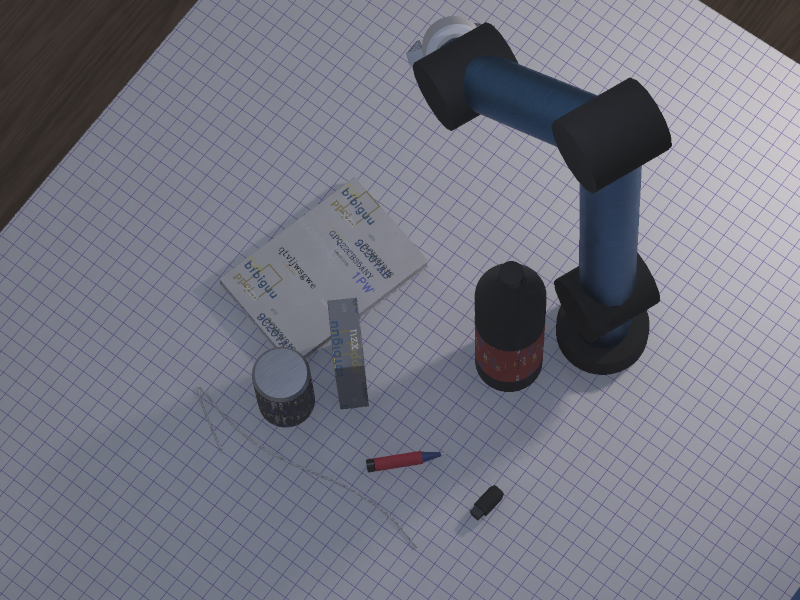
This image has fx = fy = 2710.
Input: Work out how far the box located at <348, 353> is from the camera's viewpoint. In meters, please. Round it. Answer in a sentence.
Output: The range from the camera to the box located at <348, 353> is 3.4m.
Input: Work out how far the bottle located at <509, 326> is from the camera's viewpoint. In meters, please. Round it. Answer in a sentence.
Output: The range from the camera to the bottle located at <509, 326> is 3.3m.
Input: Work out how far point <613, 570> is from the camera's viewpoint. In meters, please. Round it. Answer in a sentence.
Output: The range from the camera to point <613, 570> is 3.4m.
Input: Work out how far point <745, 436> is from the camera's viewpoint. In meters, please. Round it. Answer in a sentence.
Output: The range from the camera to point <745, 436> is 3.5m.
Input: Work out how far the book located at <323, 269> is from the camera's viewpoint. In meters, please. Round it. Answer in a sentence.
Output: The range from the camera to the book located at <323, 269> is 3.5m.
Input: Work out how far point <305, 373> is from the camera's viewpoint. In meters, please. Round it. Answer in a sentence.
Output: The range from the camera to point <305, 373> is 3.4m.
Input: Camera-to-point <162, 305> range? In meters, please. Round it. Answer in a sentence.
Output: The scene depth at point <162, 305> is 3.6m.
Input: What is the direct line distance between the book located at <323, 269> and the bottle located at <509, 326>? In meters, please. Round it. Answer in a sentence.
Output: distance from the book located at <323, 269> to the bottle located at <509, 326> is roughly 0.4m
